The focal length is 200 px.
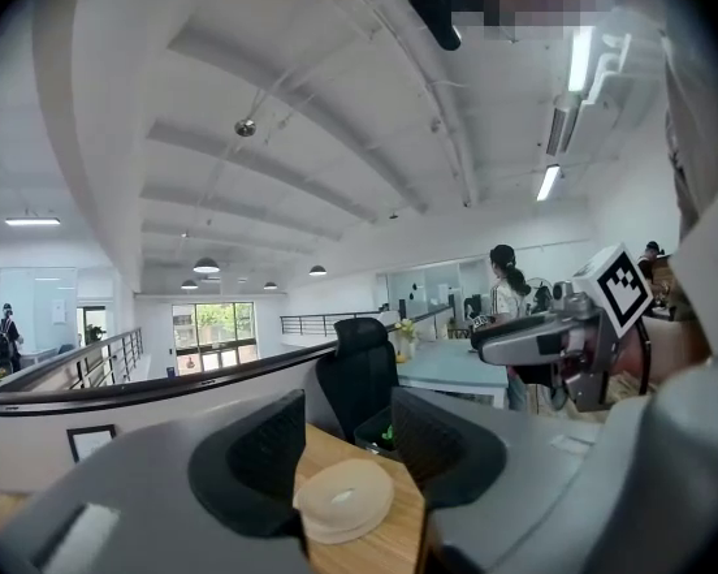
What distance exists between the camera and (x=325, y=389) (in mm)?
758

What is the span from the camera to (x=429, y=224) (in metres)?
5.24

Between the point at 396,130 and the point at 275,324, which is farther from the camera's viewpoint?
the point at 275,324

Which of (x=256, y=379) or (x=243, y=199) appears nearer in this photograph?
(x=256, y=379)

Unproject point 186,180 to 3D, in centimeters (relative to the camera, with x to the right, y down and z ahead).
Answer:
(-319.0, -206.4, 269.8)

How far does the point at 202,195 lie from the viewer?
3253 mm

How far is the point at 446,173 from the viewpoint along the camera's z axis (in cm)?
362.5

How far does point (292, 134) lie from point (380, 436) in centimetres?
363.0

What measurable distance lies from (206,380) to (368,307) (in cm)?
558.1

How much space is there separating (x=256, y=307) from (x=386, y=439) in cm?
629.3

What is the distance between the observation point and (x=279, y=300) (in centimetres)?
664.9

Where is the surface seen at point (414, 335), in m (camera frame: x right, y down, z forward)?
(0.460, 0.396, 1.568)

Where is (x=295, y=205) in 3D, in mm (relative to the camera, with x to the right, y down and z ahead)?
(-1544, -2049, 4559)

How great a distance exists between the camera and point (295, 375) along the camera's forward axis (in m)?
0.76

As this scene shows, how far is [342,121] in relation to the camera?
2316 mm

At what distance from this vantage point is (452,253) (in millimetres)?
4933

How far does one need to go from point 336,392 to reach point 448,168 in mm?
4331

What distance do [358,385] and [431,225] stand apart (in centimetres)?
528.2

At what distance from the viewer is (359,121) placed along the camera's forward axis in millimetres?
2339

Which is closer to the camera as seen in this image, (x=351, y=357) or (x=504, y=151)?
(x=351, y=357)

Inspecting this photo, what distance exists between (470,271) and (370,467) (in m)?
5.42

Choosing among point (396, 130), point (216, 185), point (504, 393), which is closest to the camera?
point (504, 393)

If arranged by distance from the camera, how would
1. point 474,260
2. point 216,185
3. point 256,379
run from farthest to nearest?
point 474,260 → point 216,185 → point 256,379
